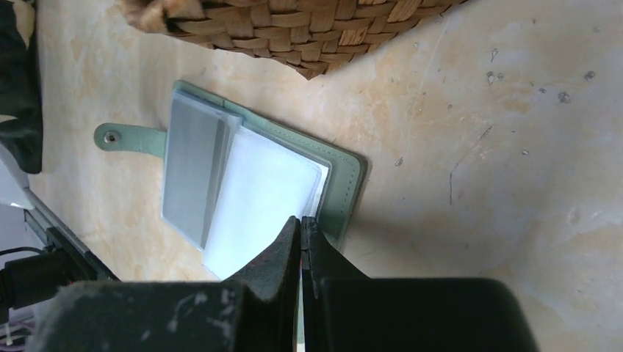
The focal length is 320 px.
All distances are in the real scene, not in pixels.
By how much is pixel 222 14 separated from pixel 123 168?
27.7 centimetres

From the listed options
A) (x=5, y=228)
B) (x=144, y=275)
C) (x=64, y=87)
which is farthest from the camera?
(x=5, y=228)

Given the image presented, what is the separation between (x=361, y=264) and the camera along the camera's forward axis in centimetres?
14.4

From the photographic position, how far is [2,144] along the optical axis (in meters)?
0.484

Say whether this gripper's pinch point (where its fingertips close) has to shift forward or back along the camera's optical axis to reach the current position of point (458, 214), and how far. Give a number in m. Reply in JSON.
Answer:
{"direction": "back", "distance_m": 0.034}

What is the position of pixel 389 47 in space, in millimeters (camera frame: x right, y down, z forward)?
(31, -51, 124)

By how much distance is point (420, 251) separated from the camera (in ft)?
0.412

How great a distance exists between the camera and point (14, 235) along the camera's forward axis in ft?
2.065

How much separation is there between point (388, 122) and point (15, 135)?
1.921ft

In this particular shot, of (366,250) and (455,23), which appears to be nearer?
(455,23)

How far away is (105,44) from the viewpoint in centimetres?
29.7

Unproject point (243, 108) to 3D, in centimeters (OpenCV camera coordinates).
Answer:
(-3.8, -3.9, 17.8)

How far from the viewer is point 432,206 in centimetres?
12.1

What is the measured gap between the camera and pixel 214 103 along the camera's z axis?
0.632 feet

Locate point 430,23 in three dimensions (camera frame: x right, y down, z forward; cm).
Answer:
(4.3, -5.6, 11.3)

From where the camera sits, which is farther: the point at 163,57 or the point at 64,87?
the point at 64,87

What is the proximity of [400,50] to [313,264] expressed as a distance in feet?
0.285

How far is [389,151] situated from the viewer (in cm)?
12.9

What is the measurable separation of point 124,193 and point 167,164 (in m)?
0.123

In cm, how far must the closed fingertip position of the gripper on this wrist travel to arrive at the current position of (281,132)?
4.6

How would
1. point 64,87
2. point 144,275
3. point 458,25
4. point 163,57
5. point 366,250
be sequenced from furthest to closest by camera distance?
point 64,87 → point 144,275 → point 163,57 → point 366,250 → point 458,25

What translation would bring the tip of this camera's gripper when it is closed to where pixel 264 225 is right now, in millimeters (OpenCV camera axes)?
(-21, 4, 17)

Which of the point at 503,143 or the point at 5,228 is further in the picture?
the point at 5,228

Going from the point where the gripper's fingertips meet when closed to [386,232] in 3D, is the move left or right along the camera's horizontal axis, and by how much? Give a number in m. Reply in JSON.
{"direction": "right", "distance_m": 0.036}

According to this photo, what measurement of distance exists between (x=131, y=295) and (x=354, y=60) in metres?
0.125

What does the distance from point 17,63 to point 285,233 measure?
52.8 cm

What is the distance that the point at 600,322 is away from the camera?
0.305 ft
